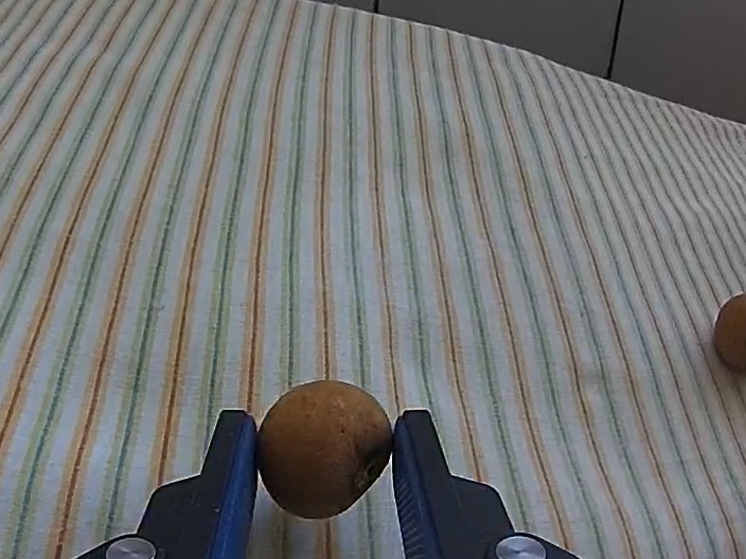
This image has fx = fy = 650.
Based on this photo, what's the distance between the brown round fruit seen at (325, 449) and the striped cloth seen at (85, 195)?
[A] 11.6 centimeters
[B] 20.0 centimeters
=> A
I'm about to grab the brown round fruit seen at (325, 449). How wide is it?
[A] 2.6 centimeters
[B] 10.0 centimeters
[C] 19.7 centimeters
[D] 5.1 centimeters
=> A
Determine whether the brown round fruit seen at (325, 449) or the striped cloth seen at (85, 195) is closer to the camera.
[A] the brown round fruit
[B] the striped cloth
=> A
